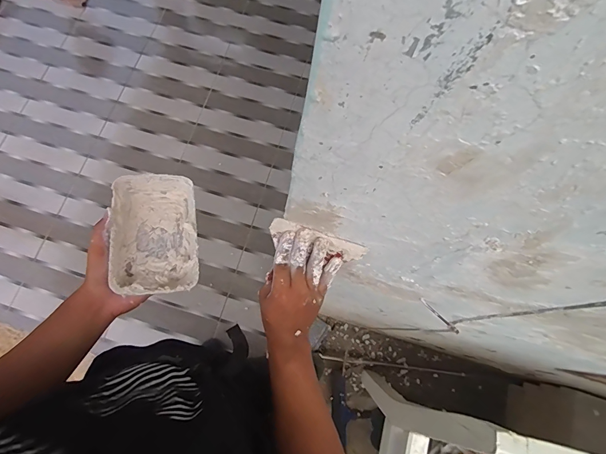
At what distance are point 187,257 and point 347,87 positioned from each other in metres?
0.379

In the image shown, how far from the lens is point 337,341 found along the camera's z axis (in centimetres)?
145.4

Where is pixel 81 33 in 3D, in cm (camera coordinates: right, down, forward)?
(-128.2, -112.0, 186.9)

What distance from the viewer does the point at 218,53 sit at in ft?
6.150

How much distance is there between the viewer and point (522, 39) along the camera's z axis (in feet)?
0.440

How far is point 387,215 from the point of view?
0.325m

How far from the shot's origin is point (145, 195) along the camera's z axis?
50.9 centimetres

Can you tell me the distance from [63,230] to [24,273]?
0.237 m

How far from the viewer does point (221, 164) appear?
63.72 inches

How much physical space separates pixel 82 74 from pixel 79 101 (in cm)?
19.7

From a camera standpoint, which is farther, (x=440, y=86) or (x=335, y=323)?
(x=335, y=323)

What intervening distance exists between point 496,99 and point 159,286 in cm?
41.6

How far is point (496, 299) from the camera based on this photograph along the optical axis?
494mm

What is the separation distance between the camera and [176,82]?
5.726 ft

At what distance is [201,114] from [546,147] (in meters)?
1.717

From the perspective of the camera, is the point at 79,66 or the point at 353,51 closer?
the point at 353,51

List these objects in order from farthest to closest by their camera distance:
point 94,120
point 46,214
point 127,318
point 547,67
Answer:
point 94,120 > point 46,214 > point 127,318 > point 547,67

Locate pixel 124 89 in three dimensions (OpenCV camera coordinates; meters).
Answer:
(-0.932, -0.716, 1.705)

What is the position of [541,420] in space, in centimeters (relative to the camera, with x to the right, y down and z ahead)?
(85.3, 69.9, 132.7)

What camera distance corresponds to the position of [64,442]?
0.839 feet

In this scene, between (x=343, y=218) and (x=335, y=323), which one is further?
(x=335, y=323)

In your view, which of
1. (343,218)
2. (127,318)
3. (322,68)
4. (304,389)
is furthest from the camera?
(127,318)

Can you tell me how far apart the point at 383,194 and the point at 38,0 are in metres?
2.625
